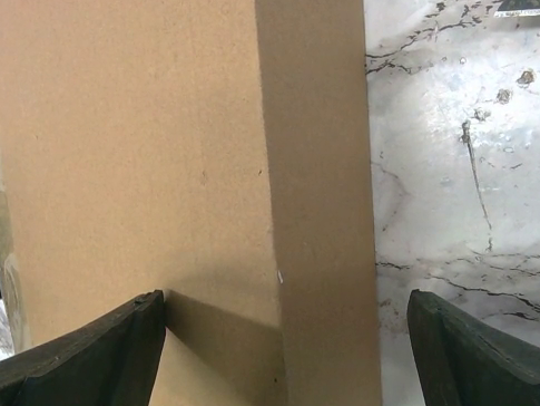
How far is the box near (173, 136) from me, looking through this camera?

Approximately 135 millimeters.

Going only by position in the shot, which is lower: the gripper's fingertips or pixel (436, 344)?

Pixel (436, 344).

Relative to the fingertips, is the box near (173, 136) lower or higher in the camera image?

Higher.

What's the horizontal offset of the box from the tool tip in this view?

35 millimeters to the left.

